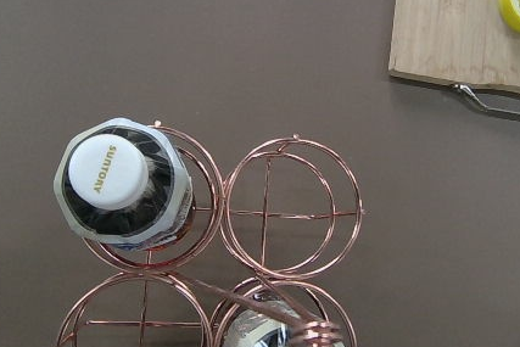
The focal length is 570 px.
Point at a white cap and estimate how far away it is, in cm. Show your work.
Location: (107, 168)
Edge pixels: (80, 143), (136, 199)
Apparent span = √((136 - 80)² + (199 - 143)²) = 79 px
True span ≈ 3.7 cm
Distance from the camera = focal length · true span / apparent span = 570 · 3.7 / 79 = 26.7 cm
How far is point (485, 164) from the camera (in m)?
0.516
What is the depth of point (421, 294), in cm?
49.2
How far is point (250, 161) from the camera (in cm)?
49.5
